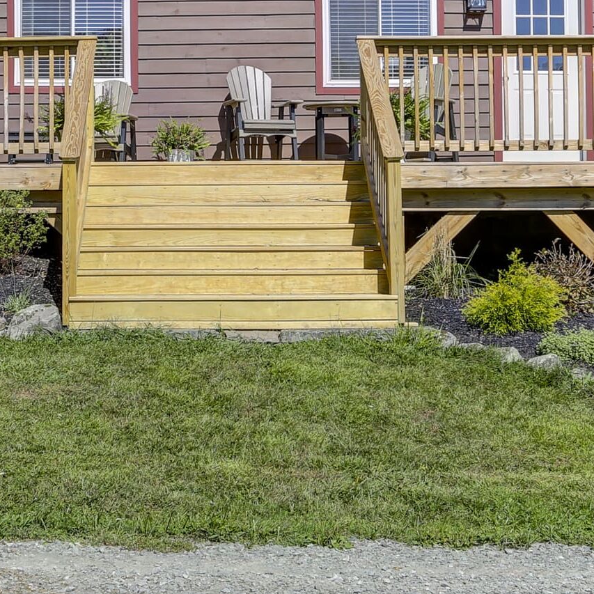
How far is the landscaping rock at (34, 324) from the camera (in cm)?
838.3
